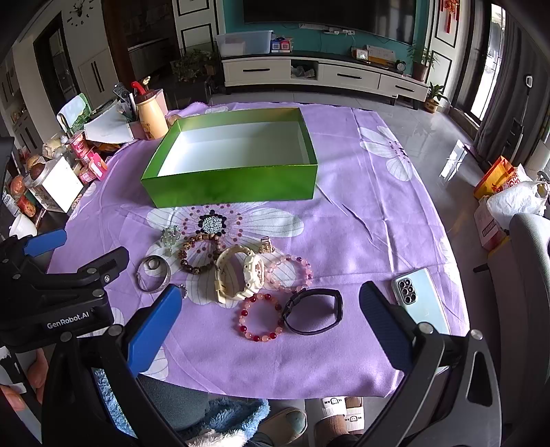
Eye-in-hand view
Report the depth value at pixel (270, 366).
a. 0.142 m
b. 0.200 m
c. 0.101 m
b
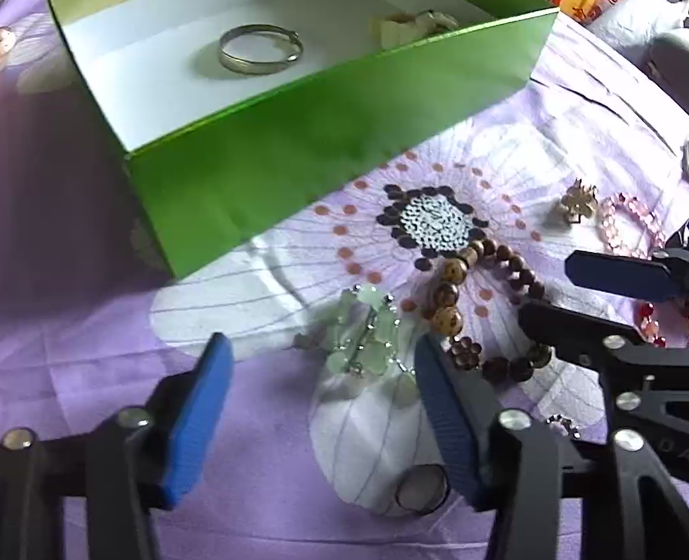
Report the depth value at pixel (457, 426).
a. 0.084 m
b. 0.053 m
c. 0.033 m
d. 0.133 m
a
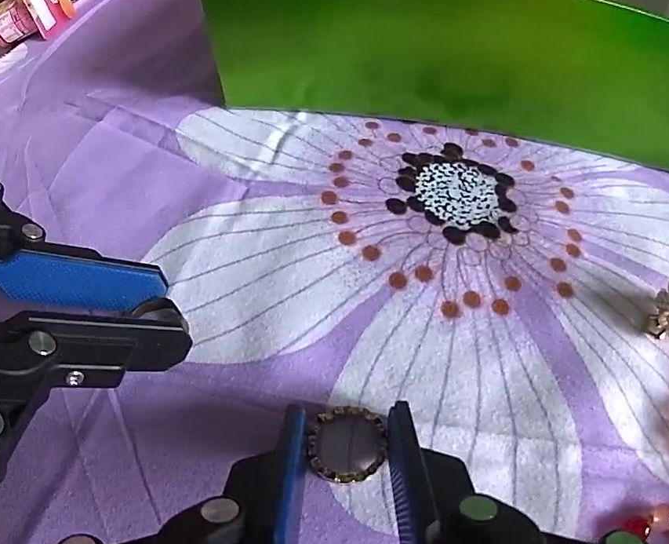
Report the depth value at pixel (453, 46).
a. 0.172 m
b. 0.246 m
a
